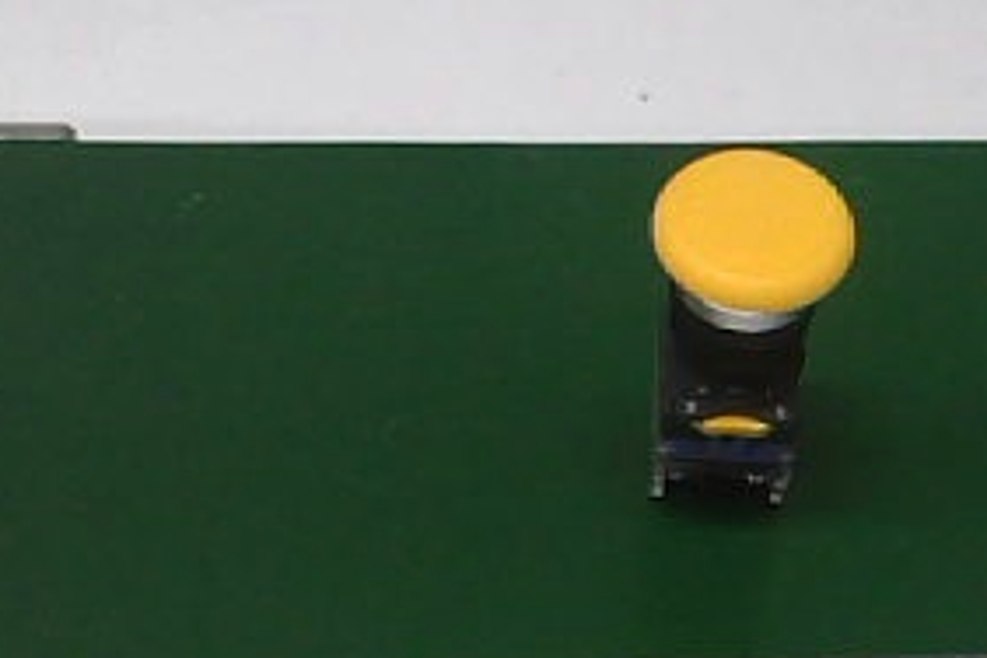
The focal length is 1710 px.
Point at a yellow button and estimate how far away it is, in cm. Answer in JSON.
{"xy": [754, 229], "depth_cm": 30.8}
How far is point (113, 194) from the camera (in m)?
0.408
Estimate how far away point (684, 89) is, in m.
0.543
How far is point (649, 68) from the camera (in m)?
0.547
